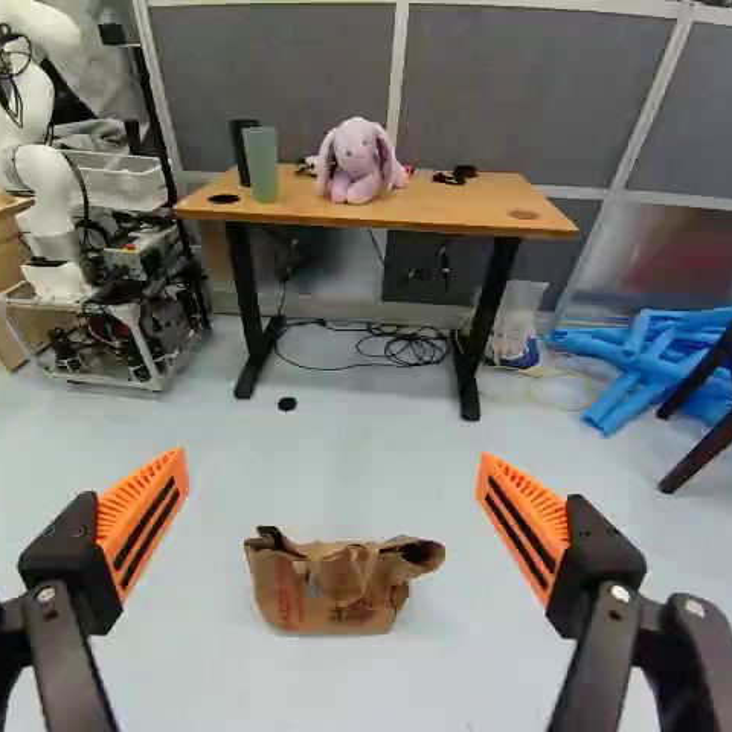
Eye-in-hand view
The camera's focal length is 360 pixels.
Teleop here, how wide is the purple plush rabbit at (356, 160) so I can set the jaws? Looks like 24.1 centimetres.
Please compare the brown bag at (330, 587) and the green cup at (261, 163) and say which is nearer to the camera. The closer one is the brown bag.
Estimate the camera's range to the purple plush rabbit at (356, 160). The camera is 97.1 centimetres from the purple plush rabbit at (356, 160).
